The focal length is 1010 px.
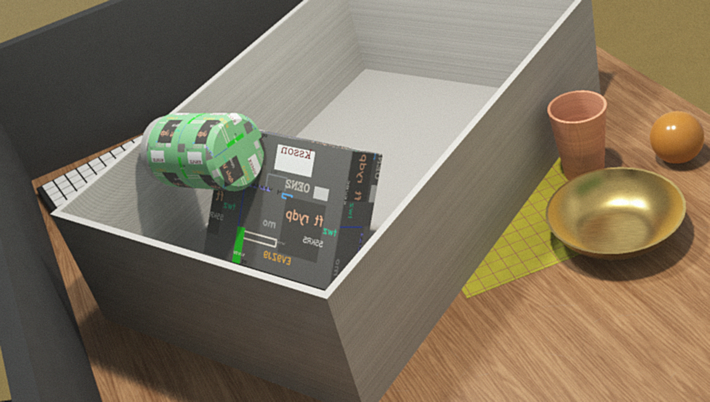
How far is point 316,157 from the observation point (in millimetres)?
1153

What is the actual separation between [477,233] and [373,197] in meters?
0.127

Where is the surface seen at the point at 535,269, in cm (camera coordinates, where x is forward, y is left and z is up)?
(115.2, -20.6, -7.8)

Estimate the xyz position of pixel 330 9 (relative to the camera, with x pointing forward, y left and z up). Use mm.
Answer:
(1498, 37, 284)

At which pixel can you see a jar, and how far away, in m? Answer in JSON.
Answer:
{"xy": [203, 151], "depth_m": 1.132}

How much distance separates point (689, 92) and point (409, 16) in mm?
1423

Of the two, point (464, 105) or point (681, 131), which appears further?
point (464, 105)

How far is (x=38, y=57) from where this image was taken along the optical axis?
58.20 inches

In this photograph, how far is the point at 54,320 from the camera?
1051mm

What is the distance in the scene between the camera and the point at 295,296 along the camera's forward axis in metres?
0.964

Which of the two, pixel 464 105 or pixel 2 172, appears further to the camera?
pixel 464 105

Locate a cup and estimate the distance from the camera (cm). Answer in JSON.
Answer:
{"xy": [579, 136], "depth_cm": 120.1}

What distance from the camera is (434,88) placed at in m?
1.506

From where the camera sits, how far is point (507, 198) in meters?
1.207

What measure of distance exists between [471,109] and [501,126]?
0.931 ft

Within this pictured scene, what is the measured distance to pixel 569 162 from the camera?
48.69 inches

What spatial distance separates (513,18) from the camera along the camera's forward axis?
1.374 meters

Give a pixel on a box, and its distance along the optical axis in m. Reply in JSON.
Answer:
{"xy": [298, 210], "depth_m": 1.166}

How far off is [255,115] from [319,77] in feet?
0.484

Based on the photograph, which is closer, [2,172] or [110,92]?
[2,172]

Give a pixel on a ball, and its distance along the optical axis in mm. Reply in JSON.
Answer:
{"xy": [676, 136], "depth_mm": 1203}
